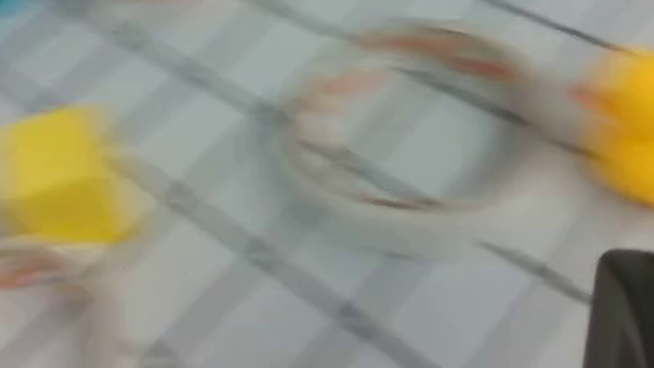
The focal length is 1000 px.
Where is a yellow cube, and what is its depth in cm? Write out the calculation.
Position in the image: (58, 189)
Edge pixels: (38, 114), (72, 243)
Apparent span = √((72 − 38)² + (243 − 114)²) = 133 px
Physical span ≈ 4.4 cm
Depth = focal length × physical span / apparent span = 1000 × 4.4 / 133 = 33.1 cm
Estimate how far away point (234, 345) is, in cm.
30.6
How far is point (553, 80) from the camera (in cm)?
35.9
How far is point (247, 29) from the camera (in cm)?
41.2
